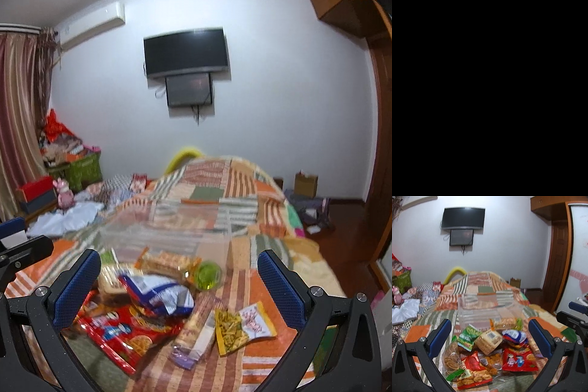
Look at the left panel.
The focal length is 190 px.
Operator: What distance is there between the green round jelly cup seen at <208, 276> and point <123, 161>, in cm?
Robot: 181.0 cm
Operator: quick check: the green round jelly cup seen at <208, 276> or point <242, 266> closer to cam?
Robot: the green round jelly cup seen at <208, 276>
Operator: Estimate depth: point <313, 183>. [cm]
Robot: 133.0 cm
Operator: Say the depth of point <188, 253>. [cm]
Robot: 33.4 cm
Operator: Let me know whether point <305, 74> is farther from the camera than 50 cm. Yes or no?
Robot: yes
